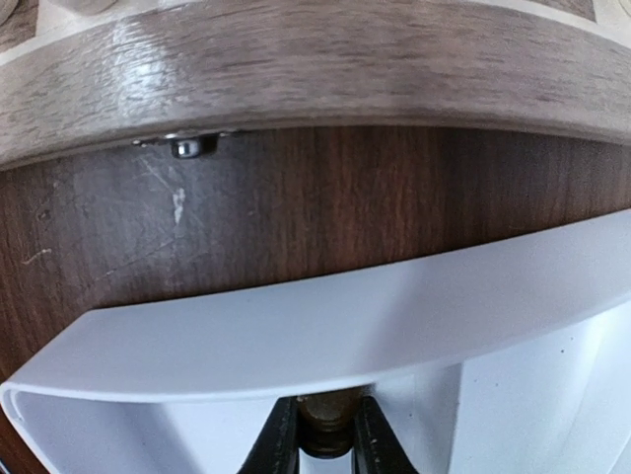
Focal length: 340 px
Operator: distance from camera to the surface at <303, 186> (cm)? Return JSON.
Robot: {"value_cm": 7.9}
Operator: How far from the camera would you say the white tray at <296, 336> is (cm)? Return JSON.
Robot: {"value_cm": 5.9}
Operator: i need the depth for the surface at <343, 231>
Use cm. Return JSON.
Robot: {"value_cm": 8.3}
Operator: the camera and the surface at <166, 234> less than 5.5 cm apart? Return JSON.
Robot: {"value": false}
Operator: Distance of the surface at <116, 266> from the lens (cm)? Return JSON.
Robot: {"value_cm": 8.2}
